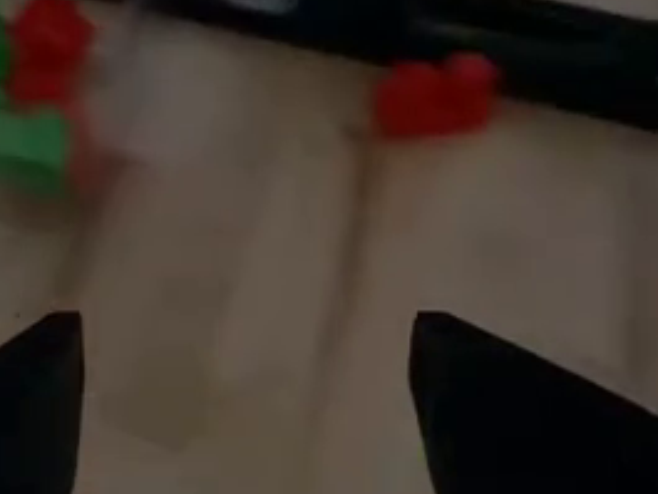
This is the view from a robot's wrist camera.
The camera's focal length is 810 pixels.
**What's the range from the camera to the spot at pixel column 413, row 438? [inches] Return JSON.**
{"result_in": 14.8}

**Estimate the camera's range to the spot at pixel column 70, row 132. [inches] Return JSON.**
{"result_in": 14.5}

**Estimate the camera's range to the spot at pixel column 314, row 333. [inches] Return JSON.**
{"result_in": 15.6}

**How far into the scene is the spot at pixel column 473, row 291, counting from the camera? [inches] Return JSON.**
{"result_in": 16.6}

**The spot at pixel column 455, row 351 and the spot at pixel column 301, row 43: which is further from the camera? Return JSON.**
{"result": "spot at pixel column 301, row 43"}

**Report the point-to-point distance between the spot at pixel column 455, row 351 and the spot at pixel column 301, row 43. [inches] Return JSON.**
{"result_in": 16.6}

